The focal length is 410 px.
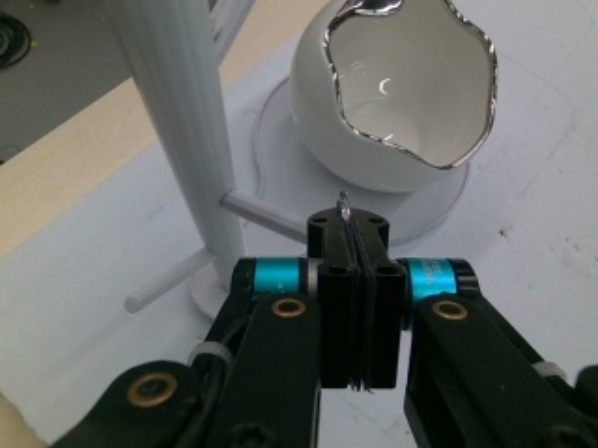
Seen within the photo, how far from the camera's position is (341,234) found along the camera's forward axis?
0.350ft

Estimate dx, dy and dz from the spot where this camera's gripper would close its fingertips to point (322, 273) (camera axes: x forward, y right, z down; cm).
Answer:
(-2.9, -0.7, 0.4)

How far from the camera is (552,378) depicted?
0.061 meters

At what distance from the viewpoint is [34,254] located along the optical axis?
26.1 centimetres

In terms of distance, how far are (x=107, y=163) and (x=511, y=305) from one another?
0.313 m

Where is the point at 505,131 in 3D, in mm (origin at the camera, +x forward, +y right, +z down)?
(346, 179, -80)

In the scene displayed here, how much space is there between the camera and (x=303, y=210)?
280mm

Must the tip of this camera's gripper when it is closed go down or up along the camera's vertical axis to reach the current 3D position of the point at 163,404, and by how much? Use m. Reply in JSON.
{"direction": "down", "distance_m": 0.017}

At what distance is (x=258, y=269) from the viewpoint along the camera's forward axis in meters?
0.091

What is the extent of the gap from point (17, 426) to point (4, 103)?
1096 mm

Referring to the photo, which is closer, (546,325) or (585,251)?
(546,325)

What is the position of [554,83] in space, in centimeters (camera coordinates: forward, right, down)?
(37.9, 24.3, -13.4)

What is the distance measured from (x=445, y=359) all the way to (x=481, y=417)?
0.035ft

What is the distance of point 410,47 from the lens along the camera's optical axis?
0.279 meters

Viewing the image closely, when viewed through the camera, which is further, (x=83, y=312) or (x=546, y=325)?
(x=546, y=325)

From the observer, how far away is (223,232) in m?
0.168

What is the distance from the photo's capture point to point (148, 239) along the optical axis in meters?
0.273

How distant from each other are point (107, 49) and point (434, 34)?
3.767 ft

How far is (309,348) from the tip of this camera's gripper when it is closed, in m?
0.052

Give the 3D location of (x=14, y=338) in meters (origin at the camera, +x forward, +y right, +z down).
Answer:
(0.239, -0.168, 0.068)

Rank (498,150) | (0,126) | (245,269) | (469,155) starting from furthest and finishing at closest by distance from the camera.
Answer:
(0,126) > (498,150) > (469,155) > (245,269)

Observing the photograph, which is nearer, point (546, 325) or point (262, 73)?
point (546, 325)

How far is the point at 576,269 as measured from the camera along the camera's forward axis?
0.970 ft

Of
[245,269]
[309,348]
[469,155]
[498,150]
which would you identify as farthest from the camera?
[498,150]

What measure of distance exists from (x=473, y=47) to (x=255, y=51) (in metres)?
0.194

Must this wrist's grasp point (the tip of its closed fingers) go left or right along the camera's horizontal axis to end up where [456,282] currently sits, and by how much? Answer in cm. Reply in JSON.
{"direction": "right", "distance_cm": 2.1}

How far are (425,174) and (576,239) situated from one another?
0.162 metres
